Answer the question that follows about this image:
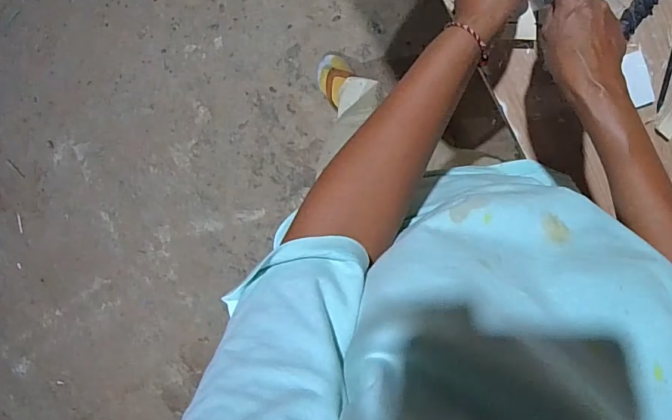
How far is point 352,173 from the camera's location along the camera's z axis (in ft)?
0.981

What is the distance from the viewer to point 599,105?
0.281 metres

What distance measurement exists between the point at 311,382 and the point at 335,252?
8.1cm

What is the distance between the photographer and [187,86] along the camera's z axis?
1277mm

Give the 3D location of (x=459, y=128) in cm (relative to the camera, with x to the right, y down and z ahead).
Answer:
(31.0, -21.0, 114.3)

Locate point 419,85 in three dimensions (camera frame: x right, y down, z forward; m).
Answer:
(0.055, -0.086, 0.310)

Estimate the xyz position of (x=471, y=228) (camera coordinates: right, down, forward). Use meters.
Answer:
(0.081, 0.011, 0.270)

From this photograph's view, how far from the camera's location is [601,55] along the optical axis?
0.929 ft

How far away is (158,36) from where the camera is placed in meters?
1.258

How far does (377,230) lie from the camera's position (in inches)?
11.77

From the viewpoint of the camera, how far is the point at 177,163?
1343 millimetres

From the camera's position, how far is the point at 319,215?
297 millimetres

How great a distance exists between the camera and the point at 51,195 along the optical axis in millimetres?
1449
